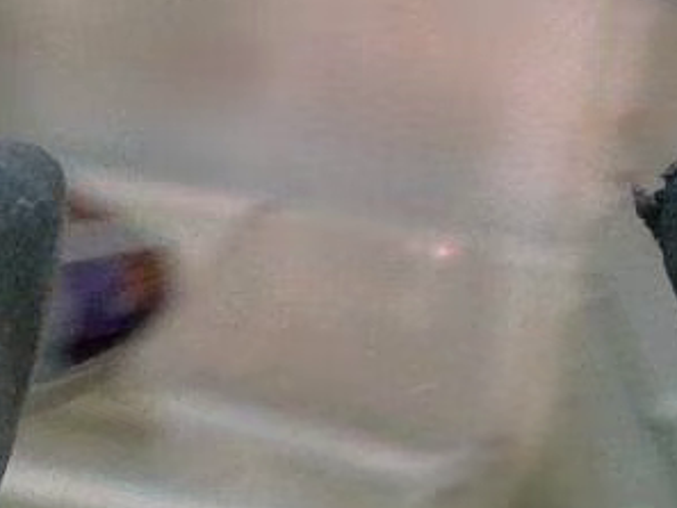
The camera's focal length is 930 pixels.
**Question:** Point (372,215) or point (3,285): which one is farther away from the camera?
**Answer:** That would be point (372,215).

**Question:** Point (609,165) or point (135,288): which one is farther away from the camera?
**Answer:** That would be point (609,165).

**Question:** Point (559,254) or point (39,297): which one is farther away from the camera?
**Answer:** That would be point (559,254).

